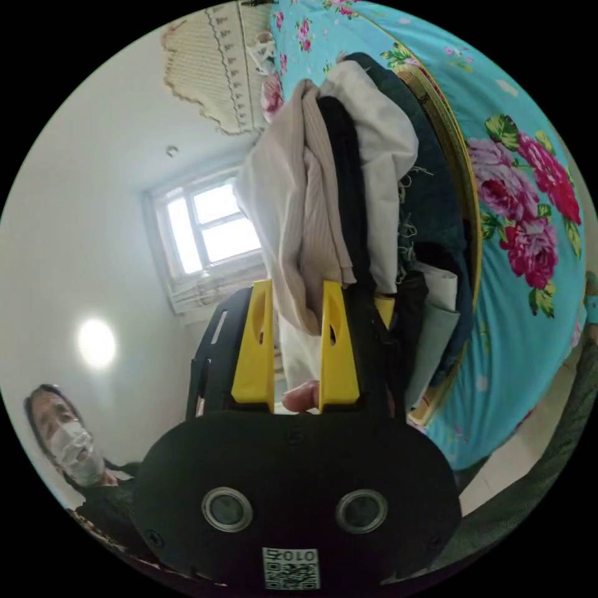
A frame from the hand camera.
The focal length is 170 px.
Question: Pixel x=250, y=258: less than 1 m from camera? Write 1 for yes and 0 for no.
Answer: 0

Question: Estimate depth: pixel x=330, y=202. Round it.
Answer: 0.2 m.

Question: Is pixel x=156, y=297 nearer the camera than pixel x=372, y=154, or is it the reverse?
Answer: Pixel x=372, y=154.

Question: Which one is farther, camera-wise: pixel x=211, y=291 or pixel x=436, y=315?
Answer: Pixel x=211, y=291.

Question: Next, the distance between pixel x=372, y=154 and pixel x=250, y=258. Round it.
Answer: 3.1 m.

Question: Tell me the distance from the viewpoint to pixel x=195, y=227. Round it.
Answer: 2.8 m.

